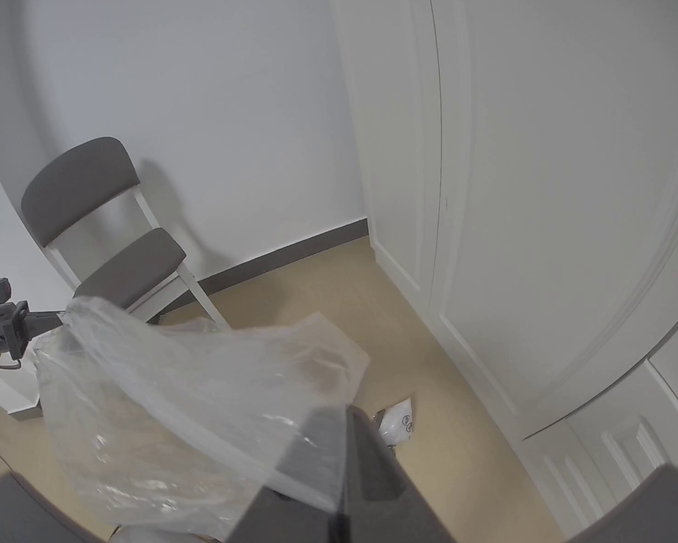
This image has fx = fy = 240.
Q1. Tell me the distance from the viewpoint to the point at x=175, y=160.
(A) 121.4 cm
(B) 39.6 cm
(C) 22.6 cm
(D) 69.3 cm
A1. D

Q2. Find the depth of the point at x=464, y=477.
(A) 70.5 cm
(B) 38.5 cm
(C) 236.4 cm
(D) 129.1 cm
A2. B

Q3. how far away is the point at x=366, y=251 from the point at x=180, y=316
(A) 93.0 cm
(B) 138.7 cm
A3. A

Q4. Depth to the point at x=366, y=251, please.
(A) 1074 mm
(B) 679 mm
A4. A

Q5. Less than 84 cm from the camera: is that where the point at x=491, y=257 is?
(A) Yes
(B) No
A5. A

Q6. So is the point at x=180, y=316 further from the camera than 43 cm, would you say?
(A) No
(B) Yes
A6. B

